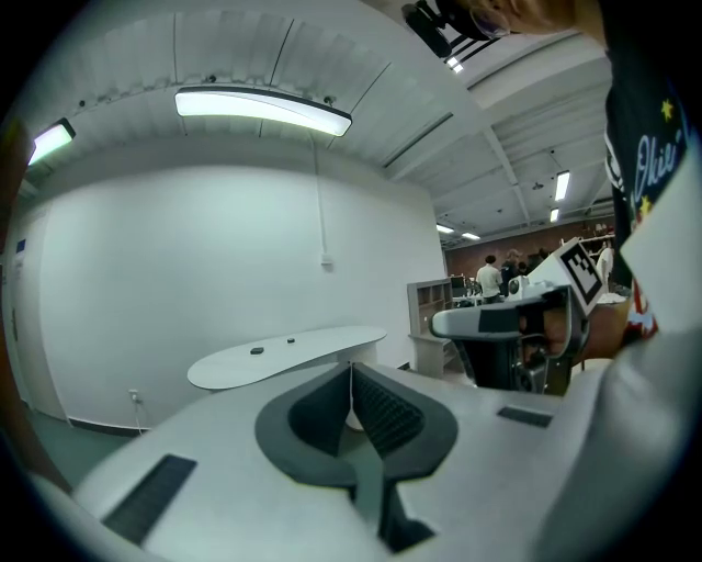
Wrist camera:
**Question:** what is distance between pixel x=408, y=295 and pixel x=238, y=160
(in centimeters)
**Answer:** 223.2cm

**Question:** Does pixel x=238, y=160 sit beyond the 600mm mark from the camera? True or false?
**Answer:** true

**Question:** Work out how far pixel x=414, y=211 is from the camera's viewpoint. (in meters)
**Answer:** 2.175m

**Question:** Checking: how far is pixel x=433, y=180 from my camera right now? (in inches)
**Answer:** 91.3in

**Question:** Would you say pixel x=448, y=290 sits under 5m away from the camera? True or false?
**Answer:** true

